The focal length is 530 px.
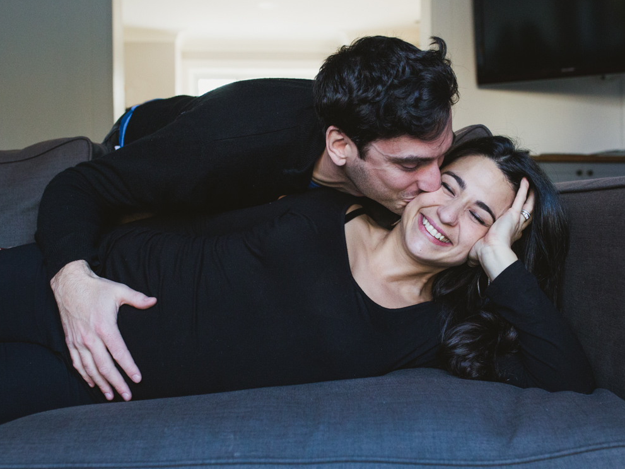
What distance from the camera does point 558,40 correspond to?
371cm

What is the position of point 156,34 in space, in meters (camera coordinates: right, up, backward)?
(-2.01, 2.57, -6.86)

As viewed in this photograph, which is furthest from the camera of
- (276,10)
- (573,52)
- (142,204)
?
(276,10)

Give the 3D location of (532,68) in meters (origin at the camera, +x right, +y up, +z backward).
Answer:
(1.57, 1.18, -3.78)

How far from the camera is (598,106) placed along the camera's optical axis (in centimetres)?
419

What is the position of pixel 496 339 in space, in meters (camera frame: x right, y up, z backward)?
(0.41, -0.23, -1.18)

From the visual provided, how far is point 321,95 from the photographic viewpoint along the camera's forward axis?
1.27m

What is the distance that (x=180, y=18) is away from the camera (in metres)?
6.43

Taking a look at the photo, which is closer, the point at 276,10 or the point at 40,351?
the point at 40,351

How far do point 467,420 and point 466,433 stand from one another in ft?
0.09

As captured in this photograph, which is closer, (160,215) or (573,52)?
(160,215)

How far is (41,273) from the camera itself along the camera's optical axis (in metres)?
1.19

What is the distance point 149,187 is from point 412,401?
0.75 metres

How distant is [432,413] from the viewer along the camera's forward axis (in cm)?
84

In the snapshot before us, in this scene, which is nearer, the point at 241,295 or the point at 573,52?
the point at 241,295

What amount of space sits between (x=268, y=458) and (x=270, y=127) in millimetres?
768

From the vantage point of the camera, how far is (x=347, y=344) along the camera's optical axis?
107 cm

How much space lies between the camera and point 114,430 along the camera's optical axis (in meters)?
0.83

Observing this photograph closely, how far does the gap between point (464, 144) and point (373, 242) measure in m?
0.33

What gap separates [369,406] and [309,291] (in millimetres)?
310

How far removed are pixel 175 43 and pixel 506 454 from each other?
7096mm

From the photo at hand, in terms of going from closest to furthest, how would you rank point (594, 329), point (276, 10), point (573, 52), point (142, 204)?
1. point (594, 329)
2. point (142, 204)
3. point (573, 52)
4. point (276, 10)

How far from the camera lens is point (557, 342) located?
3.34ft
